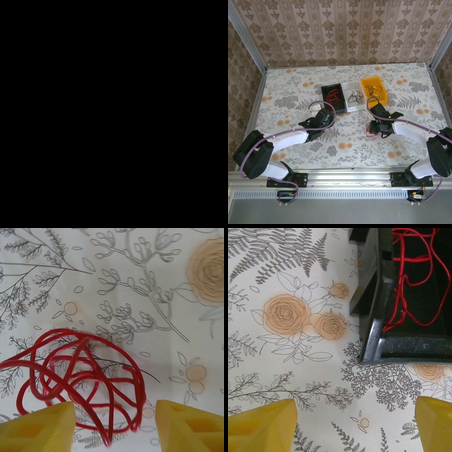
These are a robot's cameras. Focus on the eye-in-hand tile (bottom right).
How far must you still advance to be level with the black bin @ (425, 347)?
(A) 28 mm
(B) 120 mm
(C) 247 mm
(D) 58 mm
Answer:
(D) 58 mm
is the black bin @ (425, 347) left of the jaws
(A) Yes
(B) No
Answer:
(B) No
